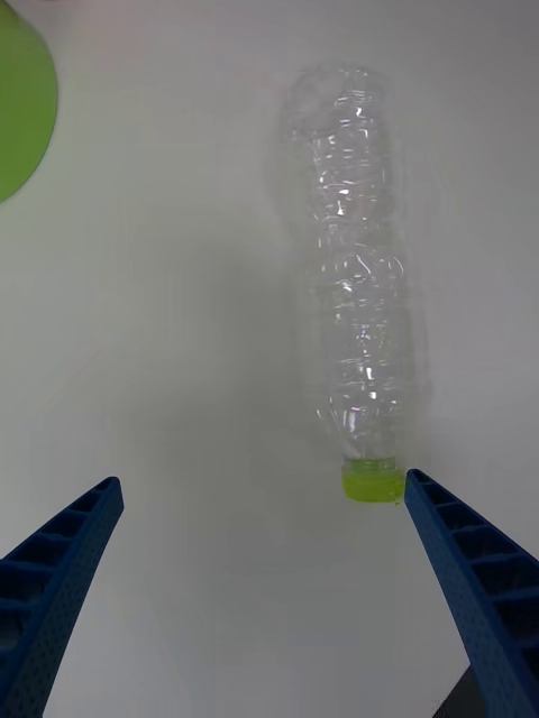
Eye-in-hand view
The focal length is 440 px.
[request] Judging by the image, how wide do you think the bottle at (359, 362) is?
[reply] 5.6 centimeters.
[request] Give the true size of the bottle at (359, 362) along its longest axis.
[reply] 24.5 centimeters.
